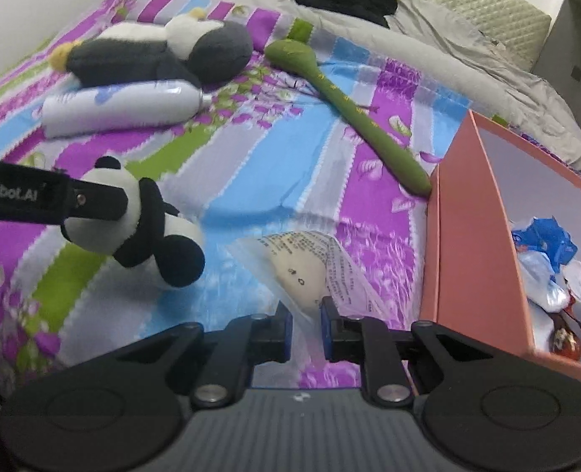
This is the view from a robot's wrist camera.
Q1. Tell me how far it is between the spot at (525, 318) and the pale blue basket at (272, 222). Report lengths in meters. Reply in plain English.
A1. There isn't a pale blue basket in this view.

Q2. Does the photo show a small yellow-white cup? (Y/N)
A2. N

